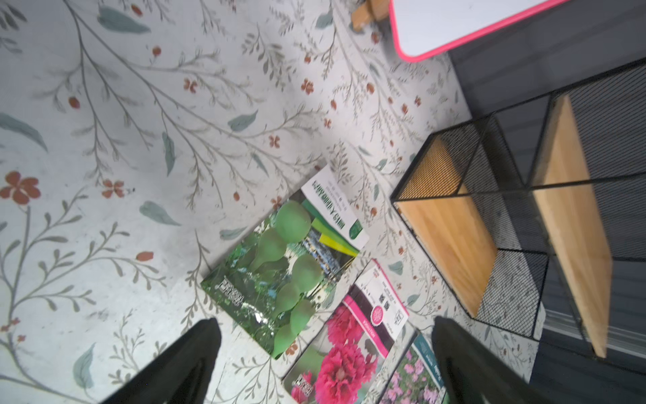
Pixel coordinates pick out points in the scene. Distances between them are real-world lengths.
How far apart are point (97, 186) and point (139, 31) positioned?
12.5 centimetres

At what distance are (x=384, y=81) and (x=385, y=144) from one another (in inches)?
3.64

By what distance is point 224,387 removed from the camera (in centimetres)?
20.8

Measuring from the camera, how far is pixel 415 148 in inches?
14.76

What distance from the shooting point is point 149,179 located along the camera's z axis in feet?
0.617

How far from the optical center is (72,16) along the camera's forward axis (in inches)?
6.66

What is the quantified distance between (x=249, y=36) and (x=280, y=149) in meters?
0.115

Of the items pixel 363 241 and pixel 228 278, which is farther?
pixel 363 241

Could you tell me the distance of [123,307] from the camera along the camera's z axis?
17.5 cm

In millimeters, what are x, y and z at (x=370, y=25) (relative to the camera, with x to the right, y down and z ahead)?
(71, -243, 334)

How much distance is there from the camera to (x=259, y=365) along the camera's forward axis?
22.6 centimetres

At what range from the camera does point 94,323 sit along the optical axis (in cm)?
16.6

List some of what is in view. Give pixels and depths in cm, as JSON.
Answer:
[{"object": "green gourd bag", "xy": [280, 265], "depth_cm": 24.2}]

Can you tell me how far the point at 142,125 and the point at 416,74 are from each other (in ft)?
1.299

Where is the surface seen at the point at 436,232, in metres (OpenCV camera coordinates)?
(0.186, 0.047, 0.367)

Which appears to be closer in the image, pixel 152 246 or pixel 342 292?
pixel 152 246

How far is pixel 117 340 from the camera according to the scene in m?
0.172

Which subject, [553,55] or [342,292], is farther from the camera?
[553,55]
